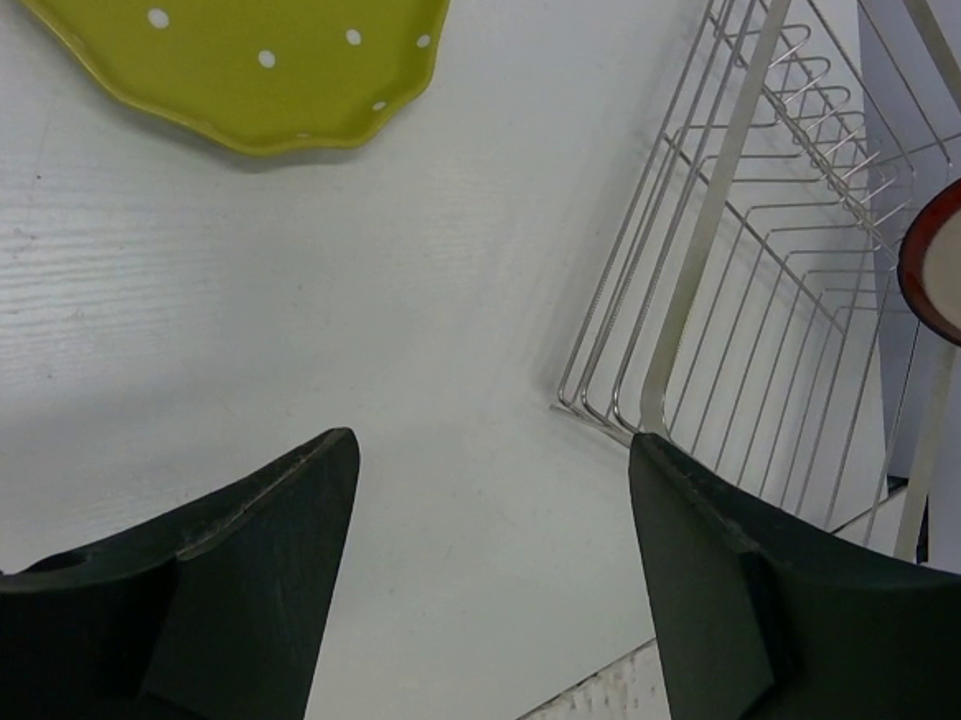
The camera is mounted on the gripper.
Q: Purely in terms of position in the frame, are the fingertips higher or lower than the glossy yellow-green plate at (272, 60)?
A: lower
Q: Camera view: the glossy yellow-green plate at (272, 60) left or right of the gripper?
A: left
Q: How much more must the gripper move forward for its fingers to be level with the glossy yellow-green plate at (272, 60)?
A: 20.8 cm
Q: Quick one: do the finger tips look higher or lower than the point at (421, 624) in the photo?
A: higher
